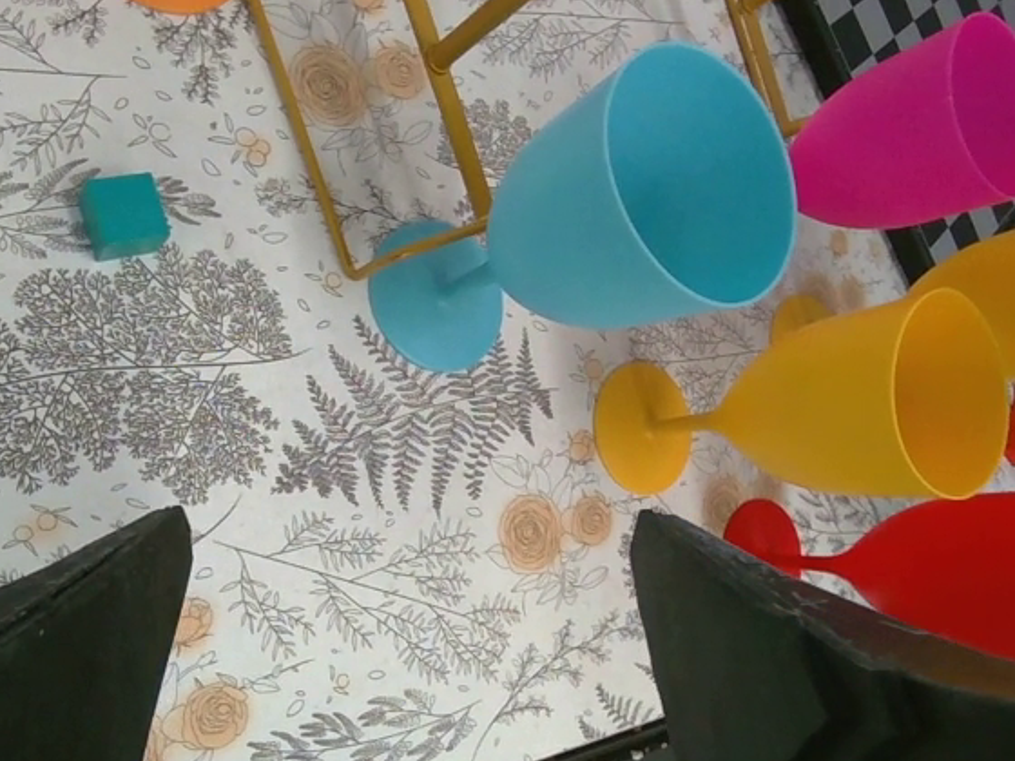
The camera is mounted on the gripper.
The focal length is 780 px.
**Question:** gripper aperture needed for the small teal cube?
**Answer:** Approximately 2.8 centimeters.

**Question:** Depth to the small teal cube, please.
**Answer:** The depth is 28.9 centimeters.

